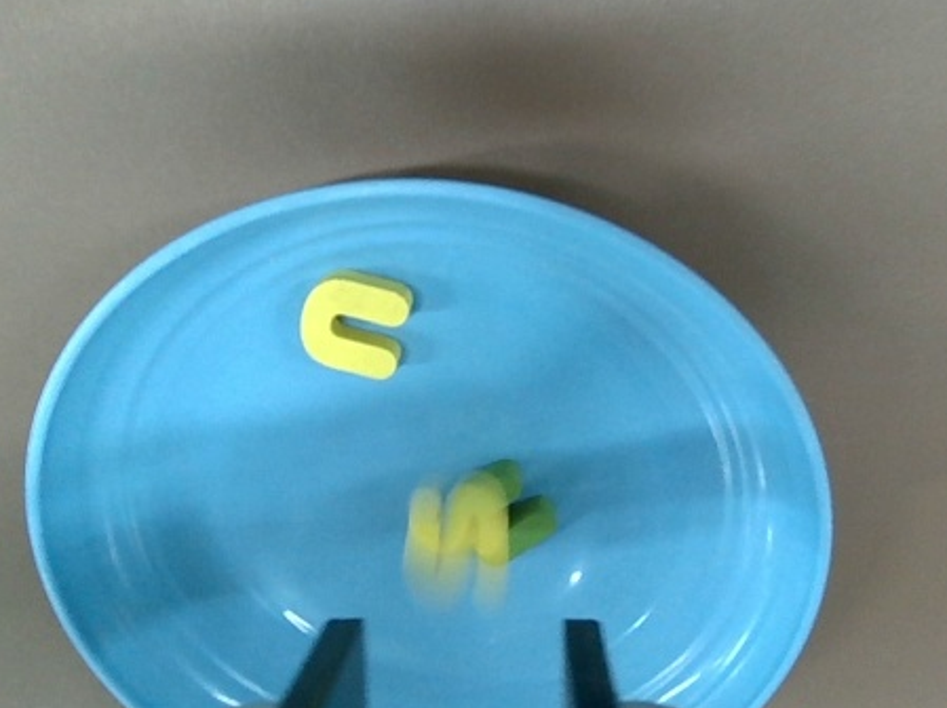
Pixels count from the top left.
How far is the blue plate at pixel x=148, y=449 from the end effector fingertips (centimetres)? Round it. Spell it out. ten centimetres
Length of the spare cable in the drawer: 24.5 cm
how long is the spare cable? 24.5 cm
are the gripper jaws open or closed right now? The jaws are open, with a gap between them.
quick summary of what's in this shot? A gripper is over a blue plate on a grey-brown surface, with a yellow U-shaped piece, a motion-blurred yellow piece and a green piece on the plate.
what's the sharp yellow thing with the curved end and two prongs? It's a chunky toy letter that looks like a U on its side.
